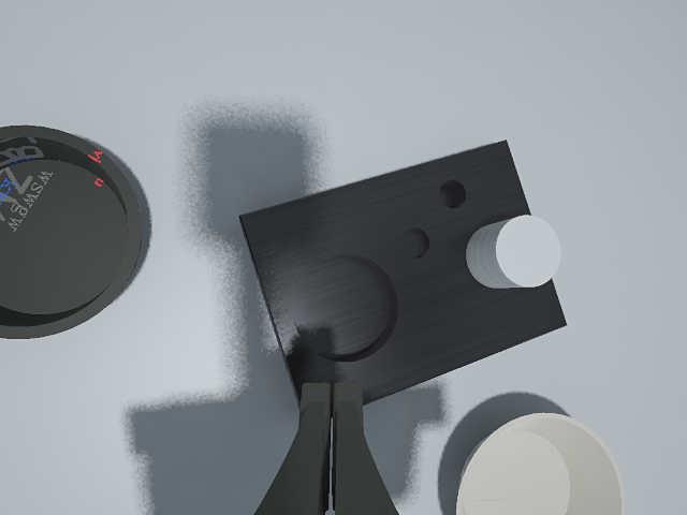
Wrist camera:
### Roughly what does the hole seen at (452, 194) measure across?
1.1 cm

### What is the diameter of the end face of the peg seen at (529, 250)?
2.4 cm

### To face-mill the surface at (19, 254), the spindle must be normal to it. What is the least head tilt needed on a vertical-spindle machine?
0 degrees

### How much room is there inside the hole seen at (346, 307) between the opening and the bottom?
1.0 cm

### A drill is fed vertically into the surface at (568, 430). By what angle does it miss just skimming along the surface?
28 degrees

